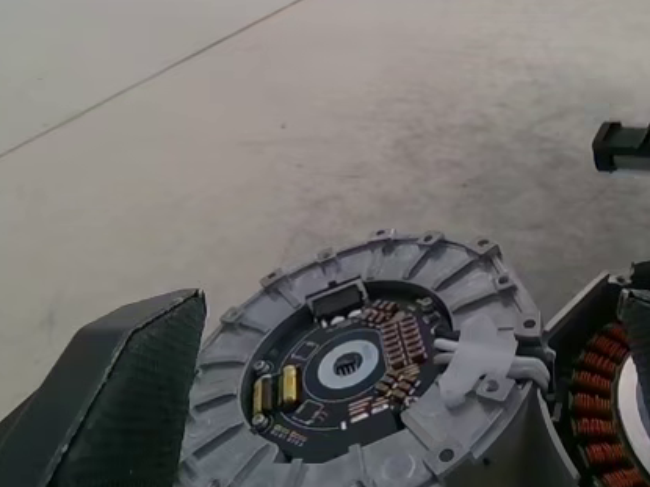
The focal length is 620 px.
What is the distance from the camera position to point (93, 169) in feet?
0.92

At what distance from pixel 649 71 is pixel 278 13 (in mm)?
257

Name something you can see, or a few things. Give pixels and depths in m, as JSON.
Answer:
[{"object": "lid", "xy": [361, 375], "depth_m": 0.136}]

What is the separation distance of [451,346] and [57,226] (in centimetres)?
17.7

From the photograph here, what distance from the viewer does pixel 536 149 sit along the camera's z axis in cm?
26.7

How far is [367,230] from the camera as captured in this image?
0.23 meters

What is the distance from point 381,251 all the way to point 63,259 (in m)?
0.13

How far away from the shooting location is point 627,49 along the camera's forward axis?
0.36m

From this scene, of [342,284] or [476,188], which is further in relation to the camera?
[476,188]

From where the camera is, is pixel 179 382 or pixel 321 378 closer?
pixel 179 382

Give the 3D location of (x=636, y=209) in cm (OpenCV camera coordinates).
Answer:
(11.6, -1.3, 22.5)

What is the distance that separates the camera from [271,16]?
0.45 m

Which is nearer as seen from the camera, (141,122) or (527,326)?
(527,326)

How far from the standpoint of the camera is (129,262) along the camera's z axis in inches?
8.82

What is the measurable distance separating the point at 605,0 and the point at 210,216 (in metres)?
0.35

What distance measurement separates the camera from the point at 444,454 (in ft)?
0.36

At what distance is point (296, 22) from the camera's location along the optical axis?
43.6cm

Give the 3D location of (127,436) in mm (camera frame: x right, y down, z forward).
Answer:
(-21, 21, 68)
